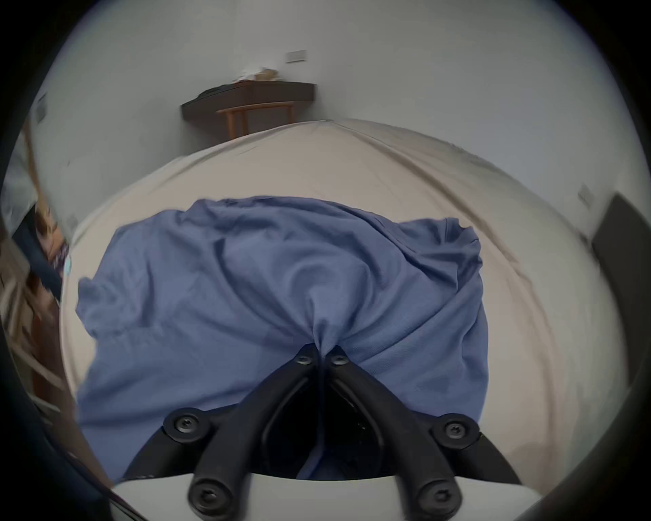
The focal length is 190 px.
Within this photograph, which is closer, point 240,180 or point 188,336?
point 188,336

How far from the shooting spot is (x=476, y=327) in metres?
0.120

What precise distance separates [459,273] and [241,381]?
19.3 cm

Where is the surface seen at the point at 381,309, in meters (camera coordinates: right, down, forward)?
(0.036, 0.031, 0.119)

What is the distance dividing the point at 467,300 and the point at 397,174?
28.4 centimetres

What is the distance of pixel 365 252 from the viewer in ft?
0.480

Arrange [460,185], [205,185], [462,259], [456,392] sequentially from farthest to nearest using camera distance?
1. [460,185]
2. [205,185]
3. [462,259]
4. [456,392]

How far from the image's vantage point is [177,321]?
0.106 meters

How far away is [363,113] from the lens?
3.304ft

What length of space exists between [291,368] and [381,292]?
8.0 centimetres

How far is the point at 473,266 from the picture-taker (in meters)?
0.156

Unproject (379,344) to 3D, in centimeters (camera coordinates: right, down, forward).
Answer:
(3.4, 5.1, 11.0)

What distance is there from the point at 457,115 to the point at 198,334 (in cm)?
135.8

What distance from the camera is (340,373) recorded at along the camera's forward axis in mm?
73

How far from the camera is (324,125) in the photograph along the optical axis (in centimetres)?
74.1

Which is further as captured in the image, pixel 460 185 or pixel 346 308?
pixel 460 185

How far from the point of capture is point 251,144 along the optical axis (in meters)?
0.453

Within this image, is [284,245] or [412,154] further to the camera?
[412,154]

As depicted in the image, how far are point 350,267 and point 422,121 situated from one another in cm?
124.3

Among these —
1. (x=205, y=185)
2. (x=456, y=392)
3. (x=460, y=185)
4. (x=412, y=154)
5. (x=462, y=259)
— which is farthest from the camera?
(x=412, y=154)

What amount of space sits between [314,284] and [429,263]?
10.1cm

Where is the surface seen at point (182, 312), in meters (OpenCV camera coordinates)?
(-0.103, 0.037, 0.111)

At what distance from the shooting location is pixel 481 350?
0.105 meters
